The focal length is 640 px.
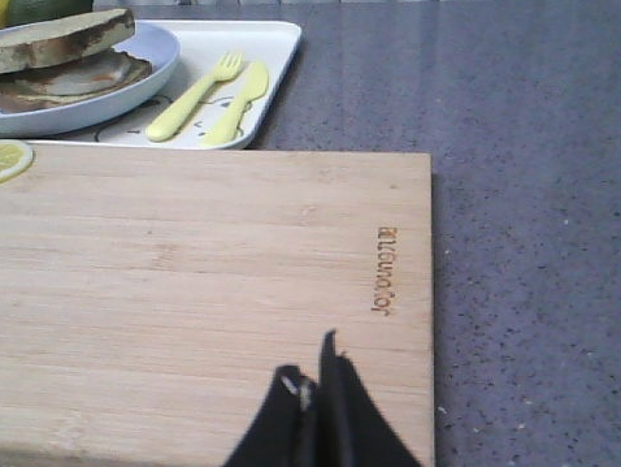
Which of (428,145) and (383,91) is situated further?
(383,91)

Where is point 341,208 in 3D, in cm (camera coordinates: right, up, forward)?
(1.8, 1.4, 37.2)

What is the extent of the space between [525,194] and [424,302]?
14.0cm

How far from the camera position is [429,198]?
37.6 cm

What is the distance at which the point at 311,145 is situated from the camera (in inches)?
18.61

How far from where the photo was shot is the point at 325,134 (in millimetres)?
485

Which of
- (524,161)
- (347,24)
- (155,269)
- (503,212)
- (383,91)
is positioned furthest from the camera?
(347,24)

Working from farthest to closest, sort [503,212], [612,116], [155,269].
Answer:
1. [612,116]
2. [503,212]
3. [155,269]

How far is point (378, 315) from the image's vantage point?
11.77 inches

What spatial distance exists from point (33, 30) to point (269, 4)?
1.024 ft

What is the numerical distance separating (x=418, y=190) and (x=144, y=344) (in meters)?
0.183

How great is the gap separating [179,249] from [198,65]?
30.3 cm

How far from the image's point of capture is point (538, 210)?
1.280ft

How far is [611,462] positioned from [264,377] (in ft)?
0.462

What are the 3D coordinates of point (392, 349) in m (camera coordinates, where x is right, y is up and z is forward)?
(0.036, -0.051, 0.281)

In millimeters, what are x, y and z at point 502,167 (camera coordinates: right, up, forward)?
(129, 44, 433)

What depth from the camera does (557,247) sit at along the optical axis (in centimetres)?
36.0

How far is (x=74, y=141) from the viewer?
0.487 meters

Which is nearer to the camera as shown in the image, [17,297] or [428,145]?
[17,297]

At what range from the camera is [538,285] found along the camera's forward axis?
335mm

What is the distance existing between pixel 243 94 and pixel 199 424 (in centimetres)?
34.0

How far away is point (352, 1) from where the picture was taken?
741 millimetres
